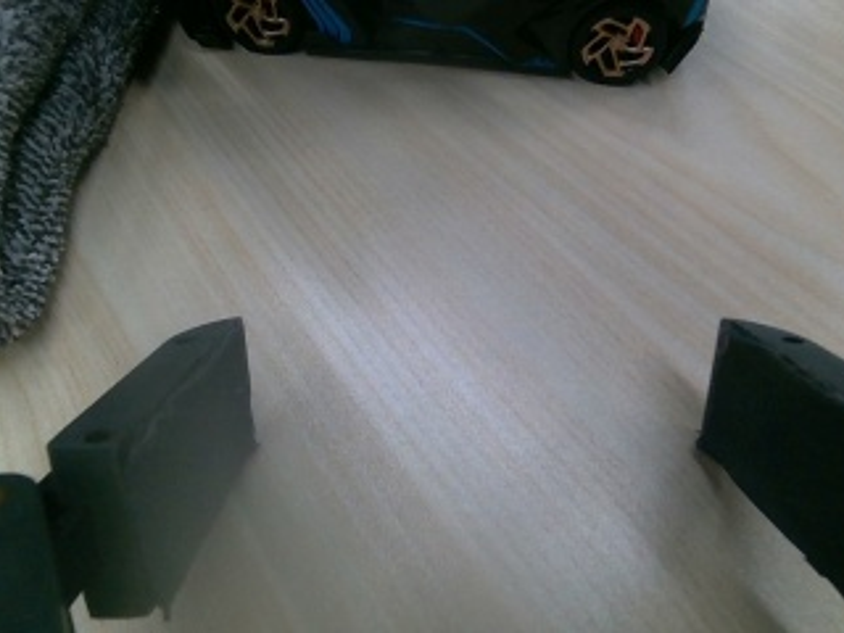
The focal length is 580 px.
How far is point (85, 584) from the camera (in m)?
0.06
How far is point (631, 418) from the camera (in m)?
0.10
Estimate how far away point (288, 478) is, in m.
0.10
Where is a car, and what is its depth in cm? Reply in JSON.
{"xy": [602, 40], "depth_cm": 13.7}
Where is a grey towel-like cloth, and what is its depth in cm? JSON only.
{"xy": [1, 72], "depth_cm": 11.1}
